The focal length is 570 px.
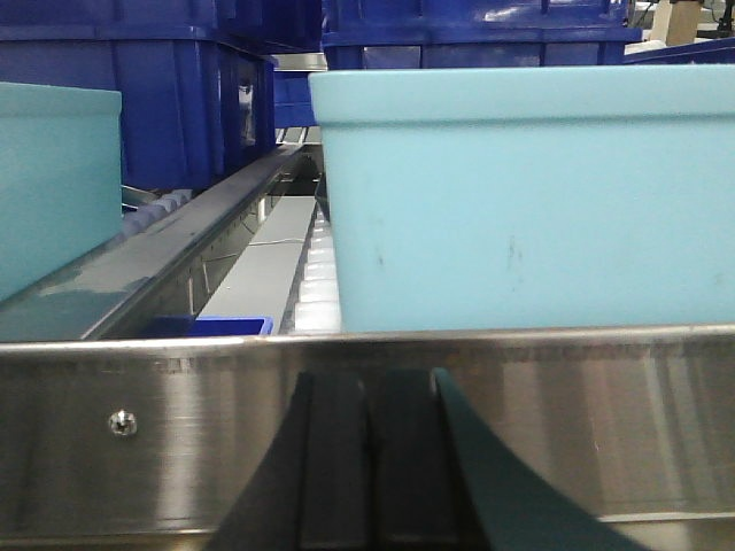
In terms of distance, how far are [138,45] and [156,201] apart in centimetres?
16.6

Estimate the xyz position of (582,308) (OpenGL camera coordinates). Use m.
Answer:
(0.088, -0.021, -0.233)

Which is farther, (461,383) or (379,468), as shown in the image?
(461,383)

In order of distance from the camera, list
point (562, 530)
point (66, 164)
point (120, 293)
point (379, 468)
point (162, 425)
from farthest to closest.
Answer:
point (66, 164) > point (120, 293) > point (162, 425) > point (379, 468) > point (562, 530)

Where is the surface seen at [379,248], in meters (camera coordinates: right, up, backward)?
(0.005, 0.003, -0.235)

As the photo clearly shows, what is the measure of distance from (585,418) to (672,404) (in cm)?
3.5

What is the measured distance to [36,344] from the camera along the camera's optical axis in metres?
0.196

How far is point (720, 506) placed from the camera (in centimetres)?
21.5

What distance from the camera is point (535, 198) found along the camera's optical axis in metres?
0.222

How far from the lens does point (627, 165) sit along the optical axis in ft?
0.727

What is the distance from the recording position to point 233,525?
0.230 ft

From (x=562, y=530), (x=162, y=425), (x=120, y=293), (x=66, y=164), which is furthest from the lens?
(x=66, y=164)

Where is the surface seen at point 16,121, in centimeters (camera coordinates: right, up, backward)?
(-18.8, 7.3, -30.7)

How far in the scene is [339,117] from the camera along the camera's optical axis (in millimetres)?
207

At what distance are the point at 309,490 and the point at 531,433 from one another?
15.7 centimetres

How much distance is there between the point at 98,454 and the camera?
0.203 metres

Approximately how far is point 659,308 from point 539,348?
5.8cm

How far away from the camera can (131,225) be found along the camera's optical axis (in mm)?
455

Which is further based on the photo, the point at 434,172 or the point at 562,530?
the point at 434,172

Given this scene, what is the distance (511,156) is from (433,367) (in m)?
0.086

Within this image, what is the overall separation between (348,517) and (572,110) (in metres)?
0.178

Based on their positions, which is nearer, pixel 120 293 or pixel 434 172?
pixel 434 172

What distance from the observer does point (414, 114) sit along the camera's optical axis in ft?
0.687
